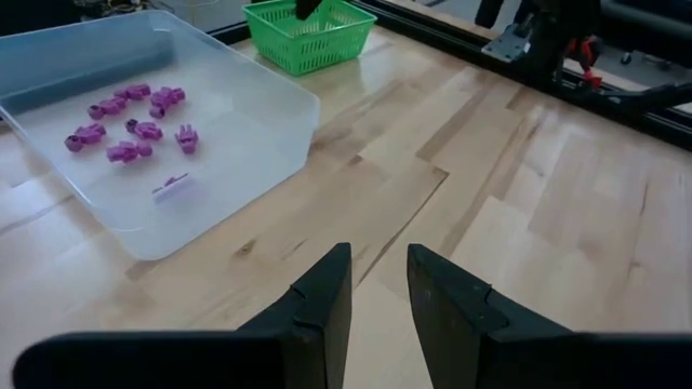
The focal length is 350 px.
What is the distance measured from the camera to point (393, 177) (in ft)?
1.127

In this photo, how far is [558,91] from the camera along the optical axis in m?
0.508

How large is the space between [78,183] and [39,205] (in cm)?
3.0

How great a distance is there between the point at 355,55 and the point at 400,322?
0.395 meters

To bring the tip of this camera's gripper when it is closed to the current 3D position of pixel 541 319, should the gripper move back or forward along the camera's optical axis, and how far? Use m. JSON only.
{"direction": "back", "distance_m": 0.047}

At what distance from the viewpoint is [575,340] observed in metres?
0.039

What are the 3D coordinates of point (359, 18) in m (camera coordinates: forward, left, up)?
(0.499, -0.015, 0.256)

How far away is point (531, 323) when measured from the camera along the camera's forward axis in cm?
6.1

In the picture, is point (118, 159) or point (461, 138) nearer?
point (118, 159)

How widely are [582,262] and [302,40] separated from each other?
1.223 ft

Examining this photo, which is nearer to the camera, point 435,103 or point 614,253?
point 614,253

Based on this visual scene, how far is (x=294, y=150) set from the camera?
30.5 centimetres

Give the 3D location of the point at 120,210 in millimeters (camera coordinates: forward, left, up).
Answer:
(270, 178, -10)

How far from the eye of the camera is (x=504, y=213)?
33.0 cm

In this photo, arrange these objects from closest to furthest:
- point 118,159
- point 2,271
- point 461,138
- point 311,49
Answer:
point 2,271 < point 118,159 < point 461,138 < point 311,49

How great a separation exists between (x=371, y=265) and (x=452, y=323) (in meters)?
0.200

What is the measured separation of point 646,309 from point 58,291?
427 millimetres

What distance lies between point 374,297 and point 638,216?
0.979 feet

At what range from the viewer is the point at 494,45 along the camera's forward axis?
0.557 metres

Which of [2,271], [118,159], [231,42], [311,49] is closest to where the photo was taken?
[2,271]

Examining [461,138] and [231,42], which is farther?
[231,42]

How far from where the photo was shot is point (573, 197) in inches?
14.20

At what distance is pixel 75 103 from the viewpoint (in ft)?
1.151

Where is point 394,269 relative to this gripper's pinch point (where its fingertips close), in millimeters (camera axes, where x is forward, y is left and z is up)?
(161, -25, -36)

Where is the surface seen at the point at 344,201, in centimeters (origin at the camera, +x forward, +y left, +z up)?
(31.4, 0.4, -0.3)

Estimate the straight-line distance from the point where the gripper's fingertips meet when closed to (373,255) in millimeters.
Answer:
170

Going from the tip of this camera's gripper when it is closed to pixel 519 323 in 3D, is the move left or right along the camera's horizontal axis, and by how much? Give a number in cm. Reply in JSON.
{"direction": "right", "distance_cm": 2.0}
